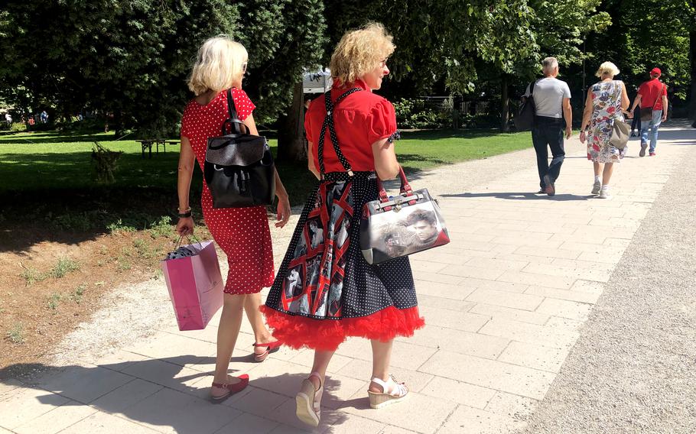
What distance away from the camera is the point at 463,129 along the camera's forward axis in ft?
105

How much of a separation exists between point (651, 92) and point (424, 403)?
14.1 metres

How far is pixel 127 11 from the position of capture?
6.13 m

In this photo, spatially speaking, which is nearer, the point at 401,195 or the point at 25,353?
the point at 401,195

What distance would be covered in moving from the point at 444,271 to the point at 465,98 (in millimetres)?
29957

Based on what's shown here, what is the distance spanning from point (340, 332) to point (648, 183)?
31.4 ft

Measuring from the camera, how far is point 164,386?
12.3 ft

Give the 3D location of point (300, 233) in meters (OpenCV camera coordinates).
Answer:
(-0.25, 0.09, 3.30)

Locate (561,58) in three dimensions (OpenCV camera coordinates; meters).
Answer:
(9.15, -6.82, 26.75)

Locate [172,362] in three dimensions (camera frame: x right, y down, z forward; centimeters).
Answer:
(-116, 96, 410)

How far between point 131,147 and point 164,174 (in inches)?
364

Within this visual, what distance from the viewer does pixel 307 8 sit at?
818cm

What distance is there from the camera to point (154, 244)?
6879 millimetres

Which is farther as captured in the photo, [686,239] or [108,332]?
[686,239]

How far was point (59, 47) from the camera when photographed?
596 cm

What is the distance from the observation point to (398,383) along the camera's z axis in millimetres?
3500

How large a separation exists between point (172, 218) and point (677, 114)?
34300 millimetres

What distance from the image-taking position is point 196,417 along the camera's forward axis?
3.36 metres

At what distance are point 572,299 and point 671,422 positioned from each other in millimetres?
1963

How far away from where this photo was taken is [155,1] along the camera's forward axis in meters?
6.43

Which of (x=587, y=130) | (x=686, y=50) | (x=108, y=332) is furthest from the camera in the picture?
(x=686, y=50)

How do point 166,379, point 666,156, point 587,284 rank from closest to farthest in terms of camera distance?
point 166,379 → point 587,284 → point 666,156

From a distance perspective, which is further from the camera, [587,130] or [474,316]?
[587,130]
